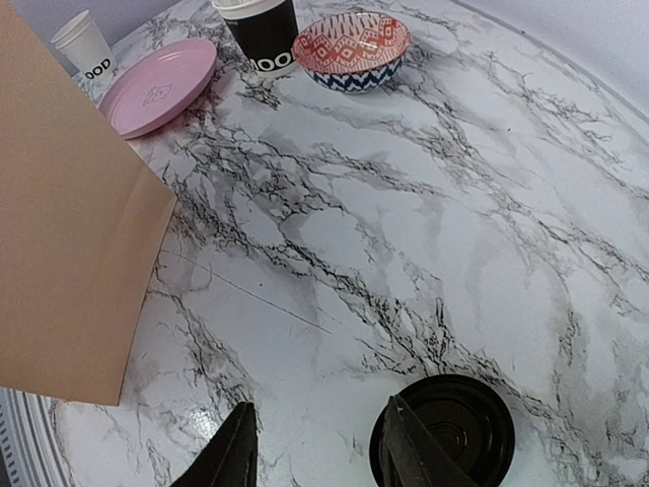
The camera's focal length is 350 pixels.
### What's the depth to the patterned bowl @ (352, 47) in inches? Roughly is fine.
Somewhere near 14in.

### From the point at (60, 165), how far is the patterned bowl @ (352, 47) in inches? Roughly is fine.
roughly 12in

### Let me know how far beyond the point at (474, 281) the point at (322, 48) sits along the viewing direction. I need it in inches. Roughly is fine.
Looks like 4in.

### closer one? the point at (306, 183) / the point at (91, 351)
The point at (91, 351) is nearer.

### What's the z-distance of the point at (278, 235) from the camera in inches? Roughly is fine.
Somewhere near 11in.

### Determine whether the point at (60, 165) is positioned farther from the camera than the point at (249, 336).
No.

